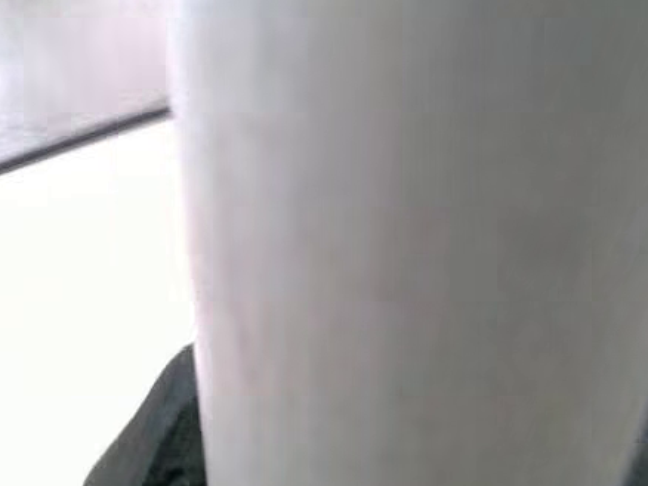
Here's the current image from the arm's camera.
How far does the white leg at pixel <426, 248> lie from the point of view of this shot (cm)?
It's roughly 4.9 cm from the lens.

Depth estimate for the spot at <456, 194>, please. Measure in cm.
Approximately 4.7 cm.

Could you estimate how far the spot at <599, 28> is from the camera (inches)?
I'd estimate 1.7 in.

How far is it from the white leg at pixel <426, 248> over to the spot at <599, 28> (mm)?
20 mm

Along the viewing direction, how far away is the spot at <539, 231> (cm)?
Around 4.8 cm.

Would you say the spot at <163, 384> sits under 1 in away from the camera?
no

